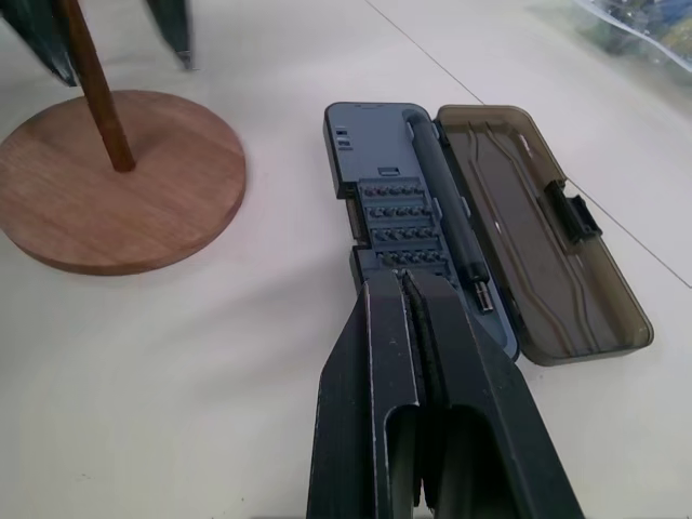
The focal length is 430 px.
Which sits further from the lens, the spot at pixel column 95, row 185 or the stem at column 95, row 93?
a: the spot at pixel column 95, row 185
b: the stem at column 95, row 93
a: the spot at pixel column 95, row 185
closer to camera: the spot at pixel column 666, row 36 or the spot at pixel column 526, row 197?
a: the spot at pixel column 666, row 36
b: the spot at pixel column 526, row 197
b: the spot at pixel column 526, row 197
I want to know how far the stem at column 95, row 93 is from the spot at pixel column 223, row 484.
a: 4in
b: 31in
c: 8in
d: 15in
c: 8in
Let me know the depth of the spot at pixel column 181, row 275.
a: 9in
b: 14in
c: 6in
a: 9in
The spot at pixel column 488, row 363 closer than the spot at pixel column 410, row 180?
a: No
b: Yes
b: Yes
